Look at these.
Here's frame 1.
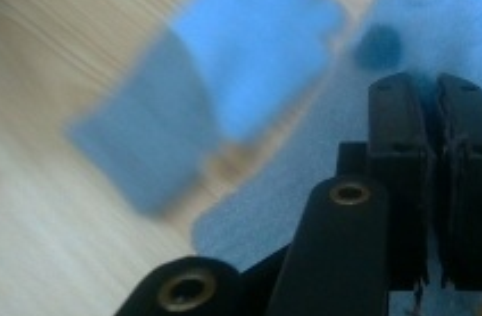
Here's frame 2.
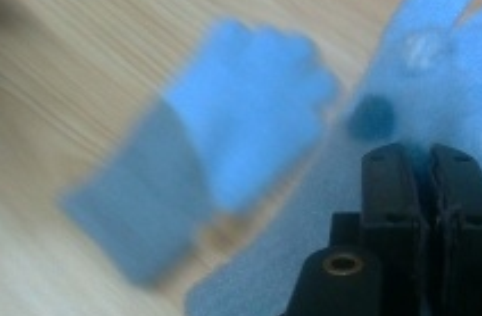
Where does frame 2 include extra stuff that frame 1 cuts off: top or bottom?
top
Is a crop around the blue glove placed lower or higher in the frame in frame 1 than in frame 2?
higher
